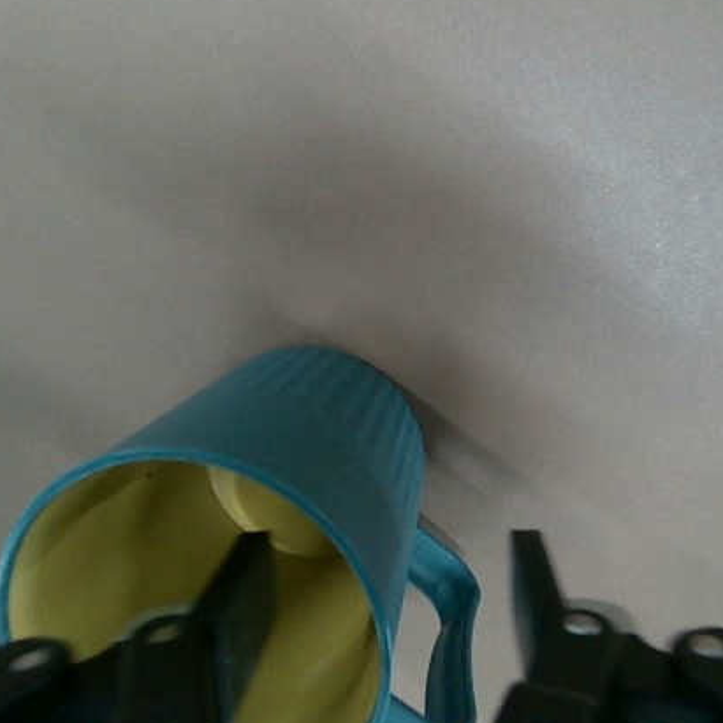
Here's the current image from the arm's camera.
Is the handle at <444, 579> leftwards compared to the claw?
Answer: Nope
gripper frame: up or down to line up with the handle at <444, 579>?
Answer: Down
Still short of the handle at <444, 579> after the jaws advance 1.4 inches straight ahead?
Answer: Yep
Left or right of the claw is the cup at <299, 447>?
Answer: Left
